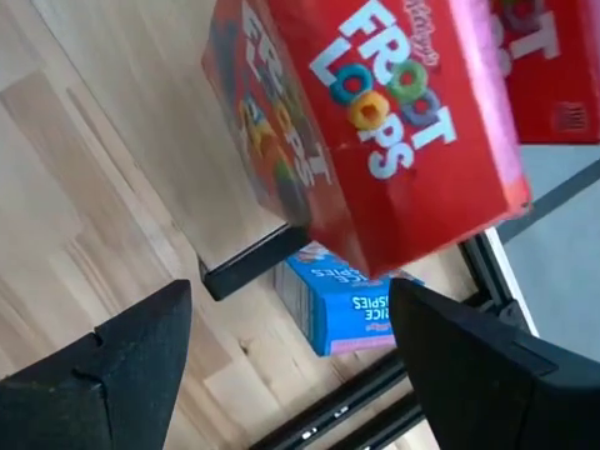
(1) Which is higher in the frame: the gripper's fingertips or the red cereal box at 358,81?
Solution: The red cereal box at 358,81 is higher in the frame.
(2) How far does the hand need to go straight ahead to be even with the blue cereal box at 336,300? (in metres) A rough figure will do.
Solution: Roughly 0.12 metres.
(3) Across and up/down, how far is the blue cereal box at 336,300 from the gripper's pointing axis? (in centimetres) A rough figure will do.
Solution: Move 4 centimetres right and 7 centimetres down.
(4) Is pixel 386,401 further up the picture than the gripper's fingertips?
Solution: No.
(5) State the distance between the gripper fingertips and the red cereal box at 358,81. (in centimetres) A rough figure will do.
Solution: I estimate 6 centimetres.
